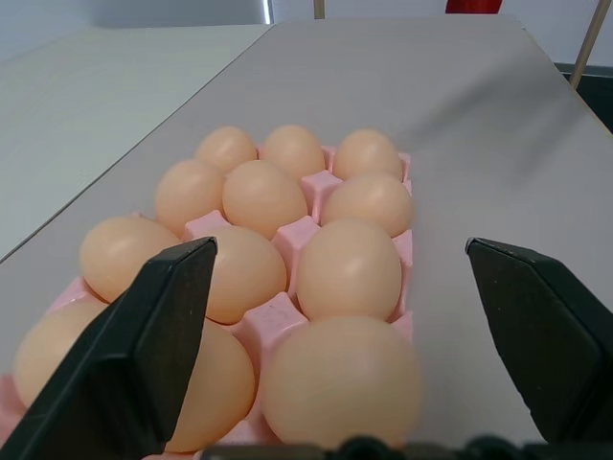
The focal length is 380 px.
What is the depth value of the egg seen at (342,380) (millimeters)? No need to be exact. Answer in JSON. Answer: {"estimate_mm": 97}
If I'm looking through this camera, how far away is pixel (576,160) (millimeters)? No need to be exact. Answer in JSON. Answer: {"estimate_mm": 248}
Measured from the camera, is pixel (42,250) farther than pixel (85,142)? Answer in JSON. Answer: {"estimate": false}
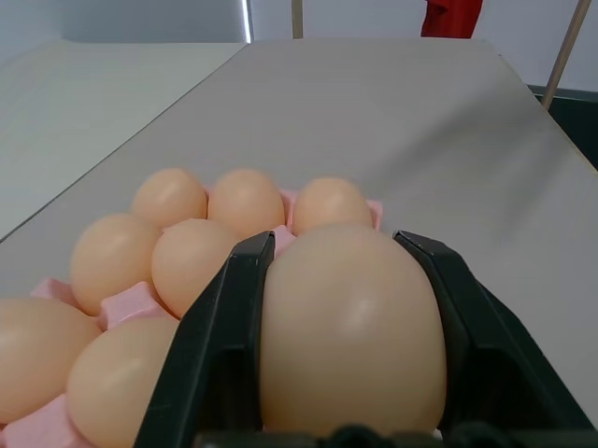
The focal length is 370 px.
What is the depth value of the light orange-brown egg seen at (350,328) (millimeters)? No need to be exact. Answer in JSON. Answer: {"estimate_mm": 64}
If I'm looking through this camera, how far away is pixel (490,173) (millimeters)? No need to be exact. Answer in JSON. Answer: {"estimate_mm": 254}
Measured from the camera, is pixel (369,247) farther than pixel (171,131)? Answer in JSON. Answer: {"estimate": false}
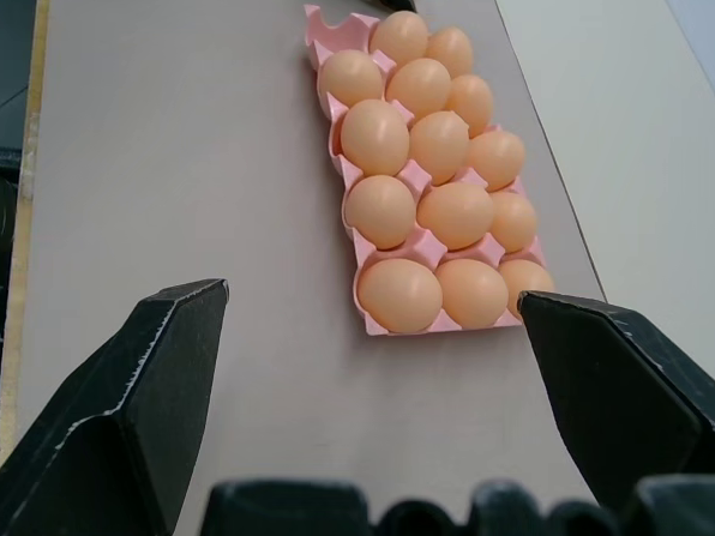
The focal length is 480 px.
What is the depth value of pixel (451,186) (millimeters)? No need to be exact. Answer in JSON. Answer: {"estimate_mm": 277}
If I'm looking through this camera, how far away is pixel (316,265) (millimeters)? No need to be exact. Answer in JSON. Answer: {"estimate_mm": 259}
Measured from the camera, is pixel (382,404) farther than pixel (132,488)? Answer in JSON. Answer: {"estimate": true}
